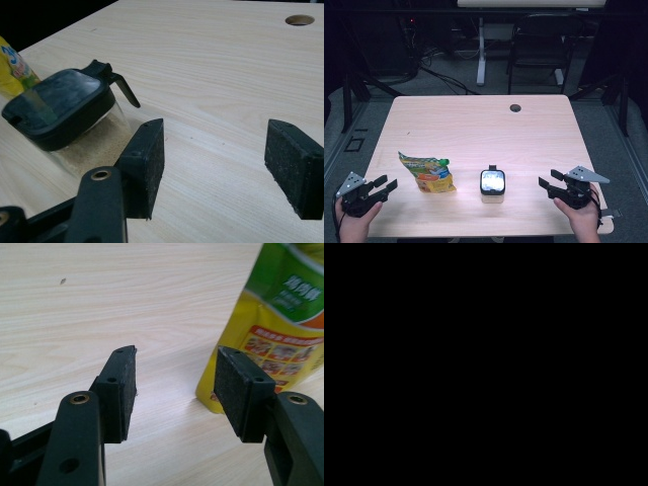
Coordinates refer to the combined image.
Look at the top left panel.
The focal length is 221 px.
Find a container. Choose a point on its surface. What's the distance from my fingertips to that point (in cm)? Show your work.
Where the fingertips would meet: at (213, 134), depth ≈ 11.2 cm
Container: at (62, 114), depth ≈ 16.5 cm
Forward = object depth − fingertip depth = 16.5 − 11.2 = 5.3 cm
Right of the fingertips ≈ -11.0 cm
Down from the fingertips ≈ -1.1 cm
Total distance = √(forward² + right² + down²) = √(5.3² + (-11.0)² + (-1.1)²) = 12.3 cm
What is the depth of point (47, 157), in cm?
25.9
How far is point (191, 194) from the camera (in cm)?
19.9
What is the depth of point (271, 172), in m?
0.097
